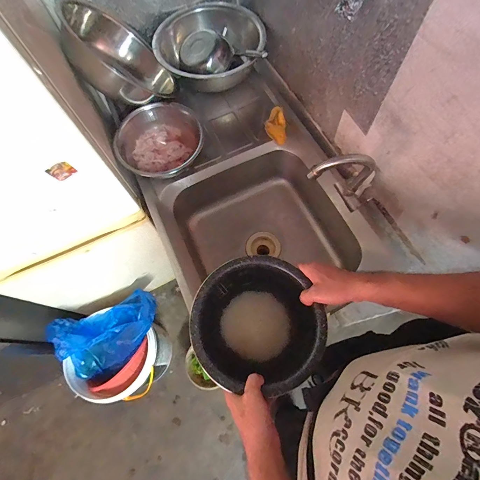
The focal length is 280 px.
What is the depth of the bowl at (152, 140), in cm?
77.0
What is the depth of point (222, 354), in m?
0.469
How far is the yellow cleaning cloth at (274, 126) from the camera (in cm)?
82.0
